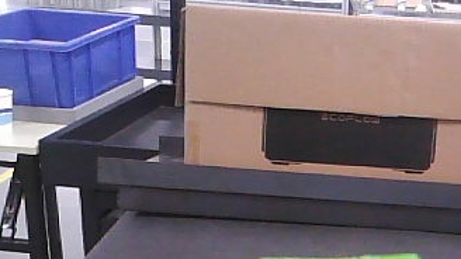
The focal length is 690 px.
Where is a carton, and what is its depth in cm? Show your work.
Location: (364, 96)
Opposite edges: (345, 174), (355, 17)
Size in pixels = sqrt((355 - 345)**2 + (174 - 17)**2) = 157 px
Physical size ~ 21.1 cm
Distance from the camera = focal length * physical size / size in pixels = 690 * 21.1 / 157 = 92.7 cm
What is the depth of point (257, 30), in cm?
91.7
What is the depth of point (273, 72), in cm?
93.0
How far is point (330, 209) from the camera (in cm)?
96.8
